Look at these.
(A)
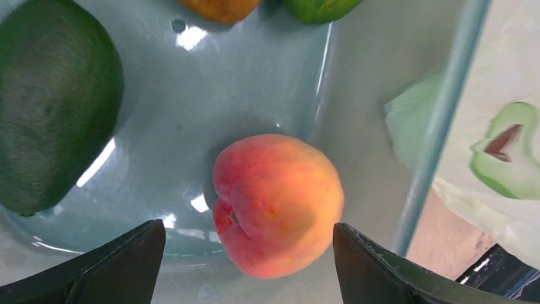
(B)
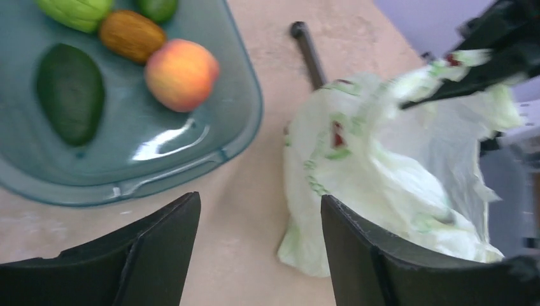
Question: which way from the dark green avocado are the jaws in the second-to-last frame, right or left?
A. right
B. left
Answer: A

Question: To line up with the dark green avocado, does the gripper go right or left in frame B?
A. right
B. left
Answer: B

